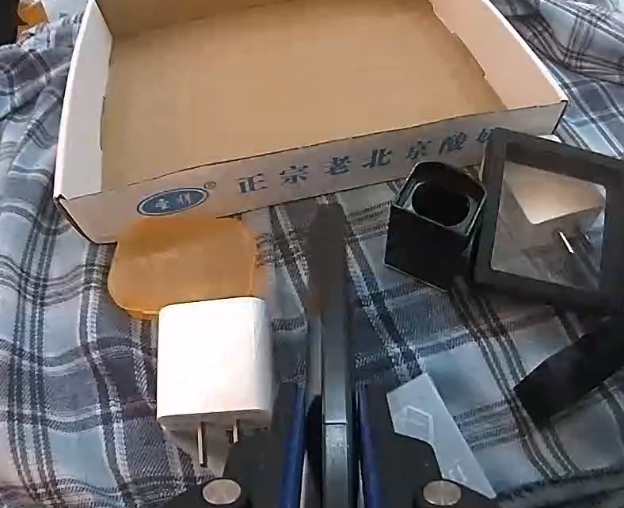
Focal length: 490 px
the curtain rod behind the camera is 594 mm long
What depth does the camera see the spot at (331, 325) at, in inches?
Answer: 5.2 inches
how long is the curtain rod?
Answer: 594 mm
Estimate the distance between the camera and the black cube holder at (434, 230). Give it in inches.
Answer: 6.9 inches
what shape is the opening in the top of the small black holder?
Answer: round, like an oval
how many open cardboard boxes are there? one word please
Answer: one
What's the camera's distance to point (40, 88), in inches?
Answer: 11.6 inches
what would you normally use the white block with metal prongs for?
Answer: charging devices from an outlet
